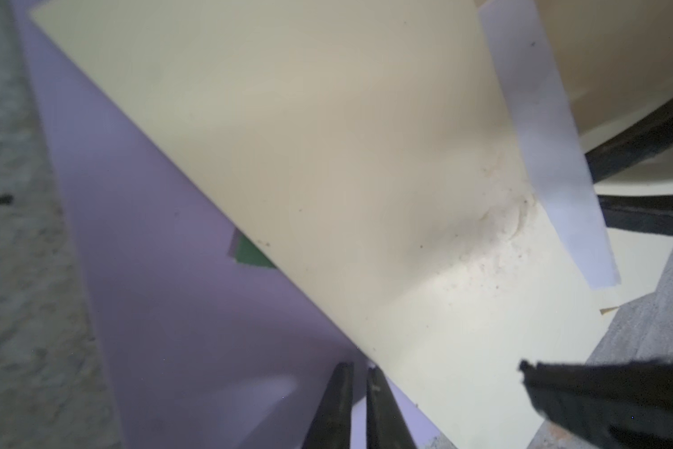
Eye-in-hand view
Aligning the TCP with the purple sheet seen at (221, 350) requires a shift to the left.
